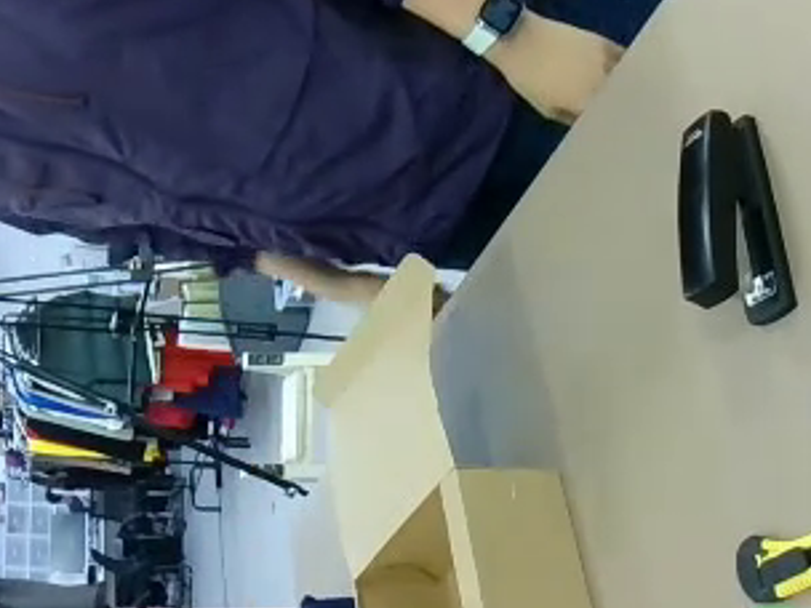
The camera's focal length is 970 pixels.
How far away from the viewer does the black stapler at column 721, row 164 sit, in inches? 20.0
